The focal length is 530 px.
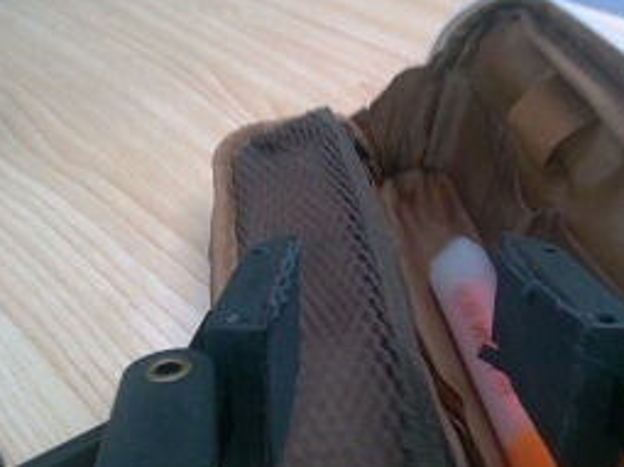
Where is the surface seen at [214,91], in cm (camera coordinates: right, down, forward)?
(-6.1, -9.0, 34.5)

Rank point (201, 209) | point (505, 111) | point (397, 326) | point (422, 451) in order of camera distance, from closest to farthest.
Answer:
1. point (422, 451)
2. point (397, 326)
3. point (505, 111)
4. point (201, 209)

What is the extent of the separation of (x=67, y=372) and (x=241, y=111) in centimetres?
18.2

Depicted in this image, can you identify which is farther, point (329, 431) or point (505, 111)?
point (505, 111)

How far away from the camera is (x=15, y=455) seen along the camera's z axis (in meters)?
0.184

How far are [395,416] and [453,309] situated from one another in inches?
3.07

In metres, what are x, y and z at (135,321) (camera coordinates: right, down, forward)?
(-0.071, 0.036, 0.221)

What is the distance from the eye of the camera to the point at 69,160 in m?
0.301

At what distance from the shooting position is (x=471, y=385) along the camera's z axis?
0.599 ft

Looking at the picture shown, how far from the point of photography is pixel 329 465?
0.411ft

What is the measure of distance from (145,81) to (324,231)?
232 mm

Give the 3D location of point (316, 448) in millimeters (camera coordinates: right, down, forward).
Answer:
(1, 52, 128)

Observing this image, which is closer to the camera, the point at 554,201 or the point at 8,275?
the point at 554,201

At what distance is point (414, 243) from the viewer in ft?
0.742

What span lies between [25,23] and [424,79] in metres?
0.352

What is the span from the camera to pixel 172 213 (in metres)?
0.265

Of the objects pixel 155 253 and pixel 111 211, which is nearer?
pixel 155 253

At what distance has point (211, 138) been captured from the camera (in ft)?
1.014

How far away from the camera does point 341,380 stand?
13.9 cm

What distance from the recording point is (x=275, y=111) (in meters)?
0.325

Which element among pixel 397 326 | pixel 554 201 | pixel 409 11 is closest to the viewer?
pixel 397 326

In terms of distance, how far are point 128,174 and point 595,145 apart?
0.225 metres
